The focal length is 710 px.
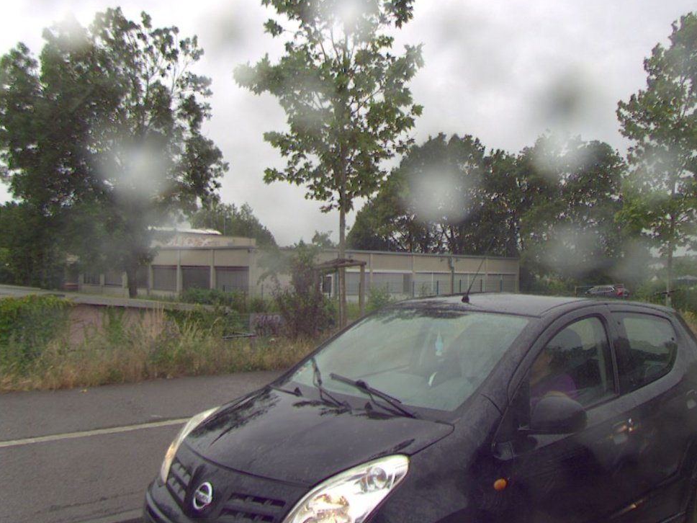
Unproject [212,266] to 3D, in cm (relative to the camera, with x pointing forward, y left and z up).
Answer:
(5012, 962, -30)

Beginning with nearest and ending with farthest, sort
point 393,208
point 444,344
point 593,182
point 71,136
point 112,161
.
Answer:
point 444,344 < point 71,136 < point 112,161 < point 593,182 < point 393,208

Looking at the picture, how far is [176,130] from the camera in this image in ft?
131

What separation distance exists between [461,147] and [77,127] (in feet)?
165

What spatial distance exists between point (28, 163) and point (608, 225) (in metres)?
46.1

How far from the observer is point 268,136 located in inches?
529

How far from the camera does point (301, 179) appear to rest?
40.8ft

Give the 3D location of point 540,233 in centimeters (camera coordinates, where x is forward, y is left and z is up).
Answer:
(6365, -1681, 237)

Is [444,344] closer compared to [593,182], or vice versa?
[444,344]

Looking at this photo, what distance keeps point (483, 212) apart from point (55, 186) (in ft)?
157

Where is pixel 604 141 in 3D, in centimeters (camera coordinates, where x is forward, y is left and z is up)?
(6516, -2283, 1030)

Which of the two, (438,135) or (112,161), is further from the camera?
(438,135)

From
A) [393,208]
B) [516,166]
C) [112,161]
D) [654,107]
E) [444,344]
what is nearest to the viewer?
[444,344]

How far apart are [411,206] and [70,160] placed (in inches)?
2010

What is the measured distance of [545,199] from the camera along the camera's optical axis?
62.9 metres

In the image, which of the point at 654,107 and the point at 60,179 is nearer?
the point at 654,107

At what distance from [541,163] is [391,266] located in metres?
18.9

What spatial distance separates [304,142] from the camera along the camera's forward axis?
1290cm

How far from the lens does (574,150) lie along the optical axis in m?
63.9

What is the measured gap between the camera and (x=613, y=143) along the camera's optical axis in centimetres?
6604

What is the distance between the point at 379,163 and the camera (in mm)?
12154

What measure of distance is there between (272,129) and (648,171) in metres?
12.1

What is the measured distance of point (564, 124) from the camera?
68.9 metres
